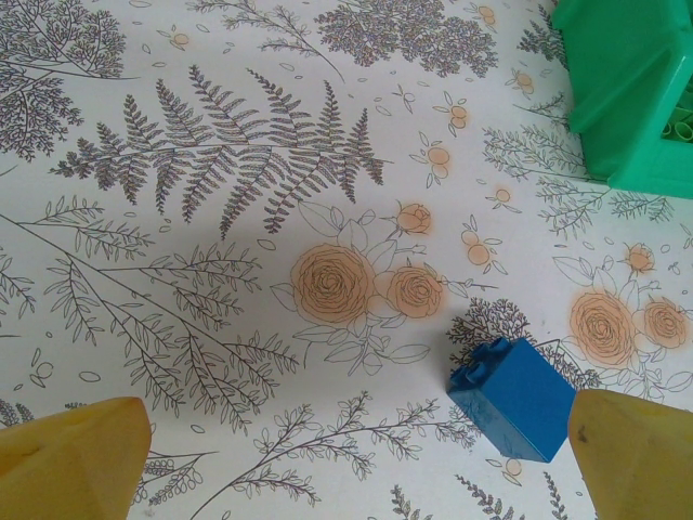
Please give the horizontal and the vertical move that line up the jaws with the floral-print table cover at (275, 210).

1.5 in to the left / 0.1 in up.

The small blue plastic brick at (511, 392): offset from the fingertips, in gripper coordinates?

2.5 in to the right / 1.9 in down / 2.3 in forward.

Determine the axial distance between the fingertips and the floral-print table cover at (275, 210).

5.0 in.

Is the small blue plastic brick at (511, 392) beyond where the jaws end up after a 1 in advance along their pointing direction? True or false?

True.

